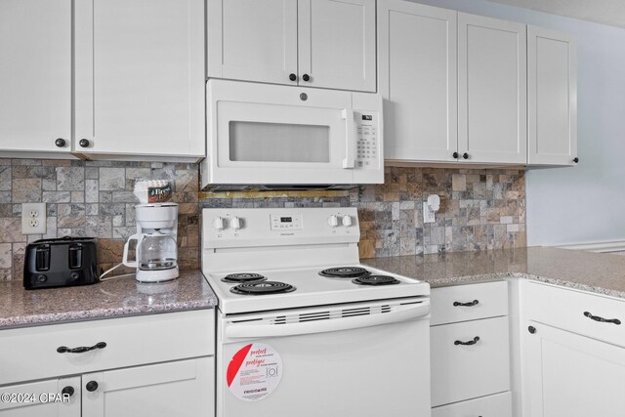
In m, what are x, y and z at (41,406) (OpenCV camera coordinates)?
(-0.79, 0.58, 1.26)

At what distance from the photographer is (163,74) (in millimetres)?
1671

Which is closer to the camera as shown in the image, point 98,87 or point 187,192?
point 98,87

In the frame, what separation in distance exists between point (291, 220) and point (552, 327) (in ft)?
3.90

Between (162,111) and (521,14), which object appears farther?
(521,14)

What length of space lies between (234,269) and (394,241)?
926 millimetres

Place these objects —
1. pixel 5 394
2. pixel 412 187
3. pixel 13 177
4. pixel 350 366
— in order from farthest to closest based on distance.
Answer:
1. pixel 412 187
2. pixel 13 177
3. pixel 350 366
4. pixel 5 394

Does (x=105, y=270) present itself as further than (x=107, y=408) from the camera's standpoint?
Yes

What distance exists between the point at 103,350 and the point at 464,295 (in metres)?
1.37

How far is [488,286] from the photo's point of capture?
6.08ft

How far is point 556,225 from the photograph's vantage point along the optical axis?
9.29ft

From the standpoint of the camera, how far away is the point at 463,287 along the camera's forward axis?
1.81m

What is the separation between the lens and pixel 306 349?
144 centimetres

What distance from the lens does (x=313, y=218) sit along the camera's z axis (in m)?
2.07

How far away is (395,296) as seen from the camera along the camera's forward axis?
154 cm

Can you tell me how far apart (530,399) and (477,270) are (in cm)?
59

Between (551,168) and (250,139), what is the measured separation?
197cm

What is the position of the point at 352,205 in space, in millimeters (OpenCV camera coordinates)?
(210, -16, 2289)

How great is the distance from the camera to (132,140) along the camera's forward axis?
1.63 metres

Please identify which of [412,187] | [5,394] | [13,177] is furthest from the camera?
[412,187]

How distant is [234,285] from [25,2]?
4.08 ft

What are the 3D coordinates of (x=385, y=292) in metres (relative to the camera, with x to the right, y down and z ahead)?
(0.26, 0.30, 1.53)

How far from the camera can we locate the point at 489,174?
2.64 metres
